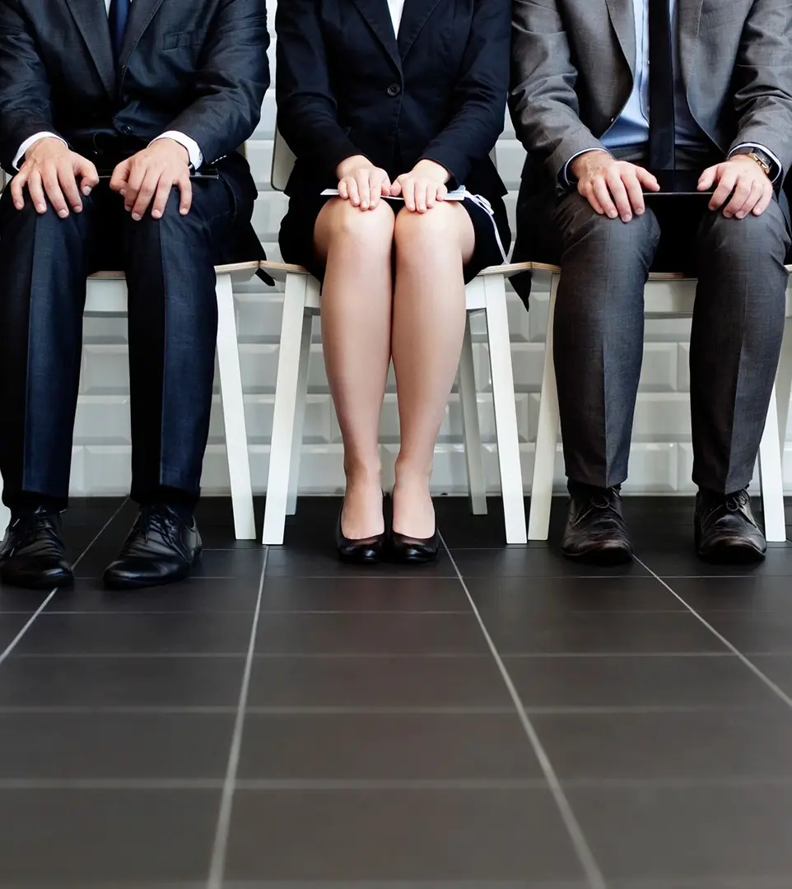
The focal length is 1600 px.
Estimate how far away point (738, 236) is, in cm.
235.0
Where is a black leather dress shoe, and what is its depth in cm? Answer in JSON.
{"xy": [156, 551], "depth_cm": 223.7}
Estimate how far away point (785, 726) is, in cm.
172.3
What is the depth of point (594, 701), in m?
1.788
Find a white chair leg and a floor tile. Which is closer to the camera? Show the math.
White chair leg: pixel (283, 408), depth ~ 252.7 cm
Floor tile: pixel (398, 837), depth ~ 152.8 cm
Depths: 152.8 < 252.7
Answer: floor tile
